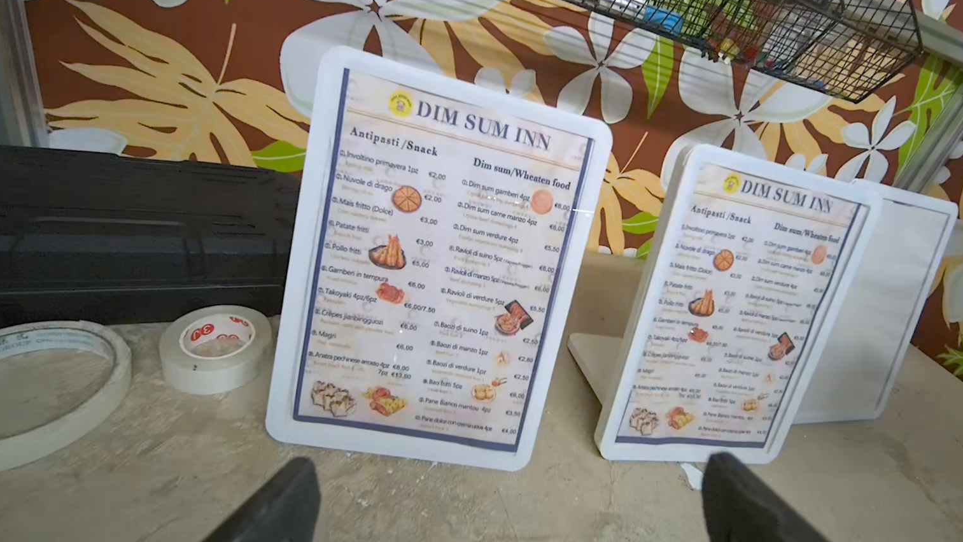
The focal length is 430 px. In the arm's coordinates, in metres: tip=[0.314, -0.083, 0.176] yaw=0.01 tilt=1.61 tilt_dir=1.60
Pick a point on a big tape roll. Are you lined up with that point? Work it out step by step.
Big tape roll: at (217, 343)
Where the gripper would land if lowered vertically: below the image
Gap right in the image ≈ -0.175 m
Gap up in the image ≈ 0.183 m
Image right, in the arm's axes = (cos(yaw), sin(yaw)) = (cos(0.01), sin(0.01)) = (1.000, 0.010)
Image up, in the arm's axes = (-sin(yaw), cos(yaw)) = (-0.010, 1.000)
Move = gap right * image right + gap up * image up = -0.175 * (1.000, 0.010) + 0.183 * (-0.010, 1.000) = (-0.177, 0.181) m
Goal = tip + move = (0.314, -0.083) + (-0.177, 0.181) = (0.137, 0.098) m
Distance to move = sqrt((-0.177)^2 + 0.181^2) = 0.253 m
Lined up (within 0.02 m)? 0.253 >= 0.02, so no
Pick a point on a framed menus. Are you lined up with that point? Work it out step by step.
Framed menus: at (451, 181)
Where the gripper would land if lowered vertically: below the image
Gap right in the image ≈ -0.039 m
Gap up in the image ≈ 0.173 m
Image right, in the arm's axes = (cos(yaw), sin(yaw)) = (cos(0.01), sin(0.01)) = (1.000, 0.010)
Image up, in the arm's axes = (-sin(yaw), cos(yaw)) = (-0.010, 1.000)
Move = gap right * image right + gap up * image up = -0.039 * (1.000, 0.010) + 0.173 * (-0.010, 1.000) = (-0.041, 0.173) m
Goal = tip + move = (0.314, -0.083) + (-0.041, 0.173) = (0.273, 0.090) m
Distance to move = sqrt((-0.041)^2 + 0.173^2) = 0.178 m
Lined up (within 0.02 m)? 0.178 >= 0.02, so no
